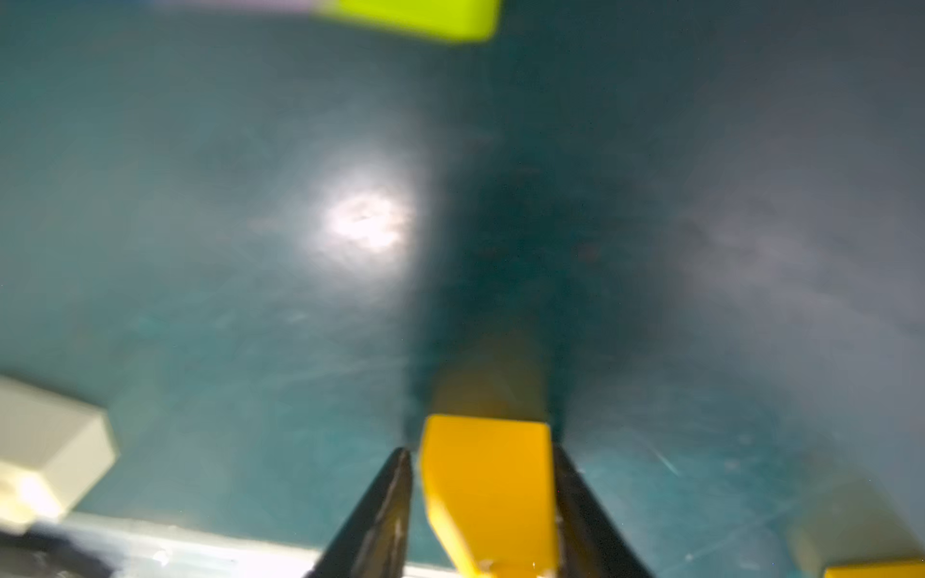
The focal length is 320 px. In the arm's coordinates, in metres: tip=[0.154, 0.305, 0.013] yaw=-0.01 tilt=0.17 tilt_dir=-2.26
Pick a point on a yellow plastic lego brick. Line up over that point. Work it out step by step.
Yellow plastic lego brick: pixel (486, 460)
Spot straight below the gripper: (473, 451)
Offset right in the image ≈ 0.004 m
Offset up in the image ≈ 0.018 m, after correcting for the viewing angle (in raw pixels, the point is below the landing spot)
Image right, in the arm's axes = (cos(yaw), sin(yaw)) = (cos(-0.01), sin(-0.01)) = (1.000, -0.010)
Image up, in the arm's axes = (-sin(yaw), cos(yaw)) = (0.010, 1.000)
Move = offset right × image right + offset up × image up = 0.004 × (1.000, -0.010) + 0.018 × (0.010, 1.000) = (0.004, 0.018) m
Target = tip + move = (0.154, 0.305) + (0.004, 0.018) = (0.158, 0.323) m
Distance to move = √(0.004² + 0.018²) = 0.018 m
Lined up to begin with (within 0.02 m)? 0.018 < 0.02, so yes
